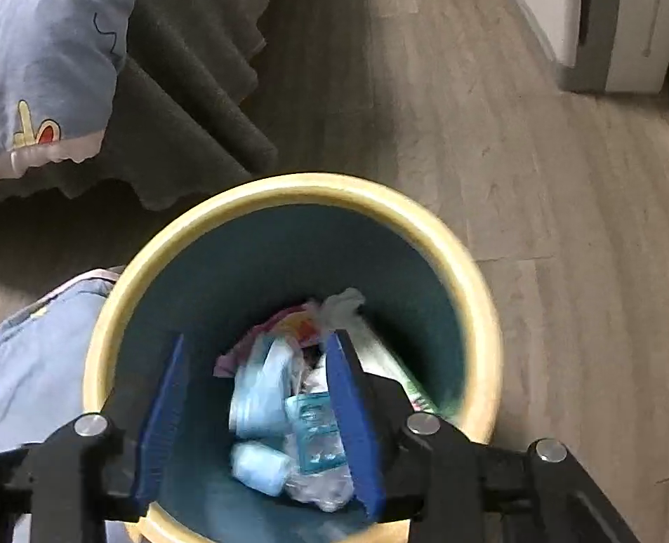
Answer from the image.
Input: For this image, determine the depth of pixel column 213, row 253.
A. 56.8 cm B. 31.7 cm
Output: B.
Input: Of pixel column 88, row 276 and pixel column 451, row 147, which has the smaller depth?
A. pixel column 88, row 276 B. pixel column 451, row 147
Output: A.
Input: Pixel column 234, row 280 or pixel column 2, row 299, farther from camera?
A. pixel column 2, row 299 B. pixel column 234, row 280
Output: A.
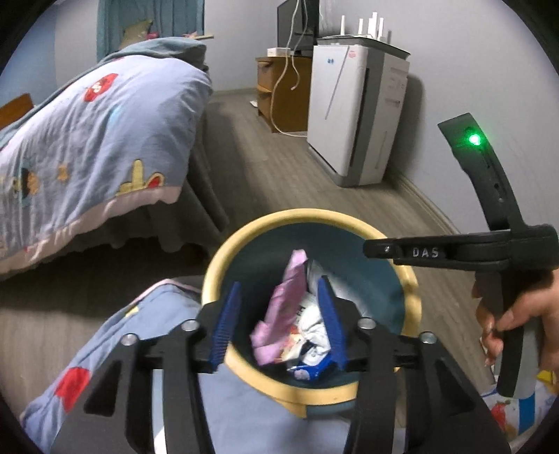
Input: For this image, determine the depth of pixel column 285, row 232.
A. 86.0 cm B. 32.0 cm C. 52.4 cm
Output: B.
Input: Of pixel column 334, row 122 and pixel column 282, row 149, which has the smaller depth?
A. pixel column 282, row 149 B. pixel column 334, row 122
Output: B.
Input: Pixel column 220, row 104 or pixel column 424, row 310, farther from camera?
A. pixel column 424, row 310 B. pixel column 220, row 104
Output: B.
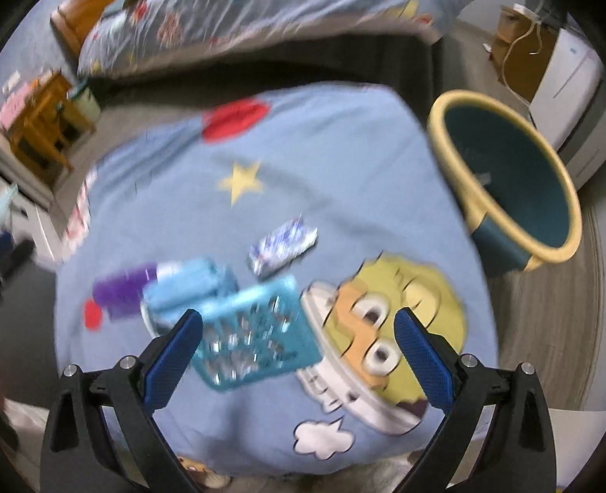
Input: For this image, determine the depth of pixel column 422, row 154.
A. 11.0 cm B. 21.6 cm C. 83.5 cm D. 42.5 cm
Output: B.
Input: Of pixel column 140, row 211 and pixel column 217, row 363, which has the smaller depth?
A. pixel column 217, row 363 B. pixel column 140, row 211
Output: A.
Input: Pixel column 252, row 167 or pixel column 299, row 363, farther from camera?
A. pixel column 252, row 167 B. pixel column 299, row 363
Output: A.
